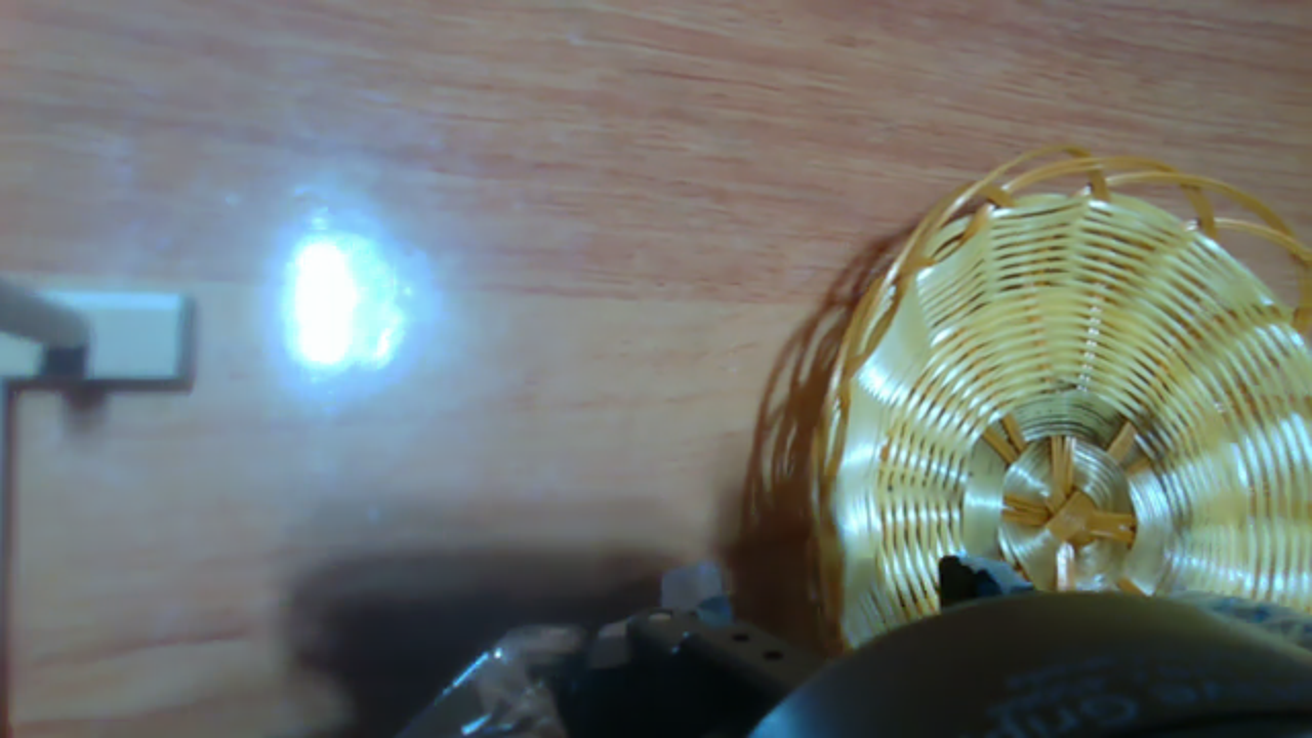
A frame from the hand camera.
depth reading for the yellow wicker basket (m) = 0.288
